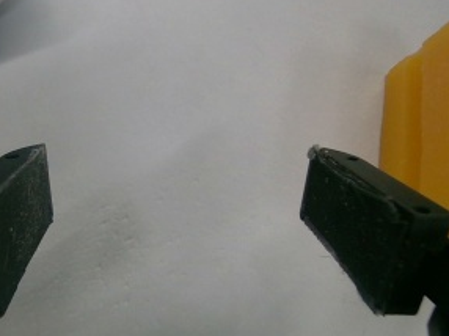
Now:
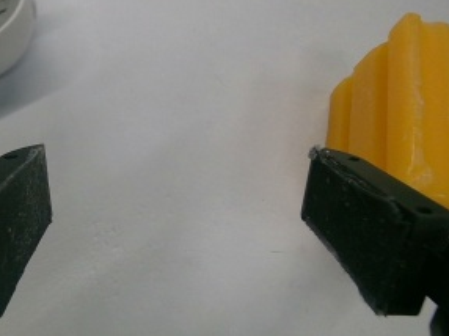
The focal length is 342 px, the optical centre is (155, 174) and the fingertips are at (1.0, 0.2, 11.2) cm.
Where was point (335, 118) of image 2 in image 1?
[394, 103]
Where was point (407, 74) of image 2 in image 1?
out of view
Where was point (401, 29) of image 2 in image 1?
out of view
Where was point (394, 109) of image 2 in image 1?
out of view
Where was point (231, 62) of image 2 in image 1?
[272, 28]
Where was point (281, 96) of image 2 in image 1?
[329, 73]
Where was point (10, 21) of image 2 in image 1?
out of view
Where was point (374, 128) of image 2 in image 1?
out of view
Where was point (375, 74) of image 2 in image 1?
out of view
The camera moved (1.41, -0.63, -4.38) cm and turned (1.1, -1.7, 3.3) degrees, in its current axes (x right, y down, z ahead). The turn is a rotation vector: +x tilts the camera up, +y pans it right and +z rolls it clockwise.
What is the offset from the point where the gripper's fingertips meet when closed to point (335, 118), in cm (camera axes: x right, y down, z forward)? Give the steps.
In image 1: (394, 103)
Lens distortion: small
With the camera's turn undone = (394, 103) rotated by (-1.1, 1.7, -3.3) degrees = (404, 94)
Parallax in x = 404 - 335 = 69 px
Pixels from centre = 404 - 155 = 249 px
Depth = (focal length * move right - pixels from centre * move ahead) / parallax = (342 * 1.41 - 249 * (-4.38)) / 69 = (482.22 - (-1090.62)) / 69 = 1572.84 / 69 = 22.8 cm
Right of the camera = (x - centre x) * depth / focal length = (335 - 155) * 22.8 / 342 = 12.0 cm
Down from the camera = (y - centre y) * depth / focal length = (118 - 174) * 22.8 / 342 = -3.7 cm
Offset = (right, down, depth) - fingertips = (12.0, -3.7, 22.8) - (1.0, 0.2, 11.2) = (11.0, -3.9, 11.6) cm
Between the fingers? no
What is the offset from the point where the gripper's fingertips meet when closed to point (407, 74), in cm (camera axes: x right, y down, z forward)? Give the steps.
In image 1: out of view, so can't triangulate
Estimated depth ≈ 16.6 cm
Right of the camera ≈ 12.4 cm
Down from the camera ≈ -4.9 cm
Offset = (right, down, depth) - fingertips = (12.4, -4.9, 16.6) - (1.0, 0.2, 11.2) = (11.4, -5.1, 5.4) cm
Between the fingers? no
